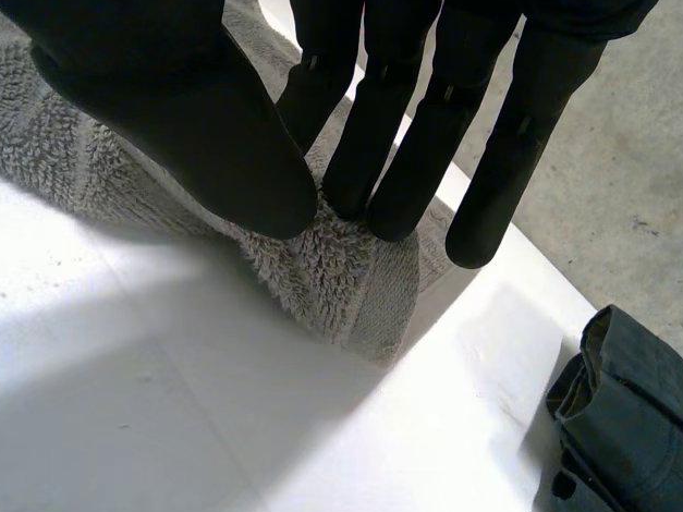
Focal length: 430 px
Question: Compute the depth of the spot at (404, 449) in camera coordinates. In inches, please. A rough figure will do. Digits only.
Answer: 7

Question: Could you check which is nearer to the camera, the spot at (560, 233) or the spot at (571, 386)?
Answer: spot at (571, 386)

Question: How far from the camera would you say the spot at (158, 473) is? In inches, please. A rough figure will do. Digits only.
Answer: 4

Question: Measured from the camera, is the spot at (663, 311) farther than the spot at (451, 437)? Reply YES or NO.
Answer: YES

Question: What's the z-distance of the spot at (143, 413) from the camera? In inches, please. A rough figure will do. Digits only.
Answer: 5

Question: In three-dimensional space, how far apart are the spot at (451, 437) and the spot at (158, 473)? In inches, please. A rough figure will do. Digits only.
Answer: 5

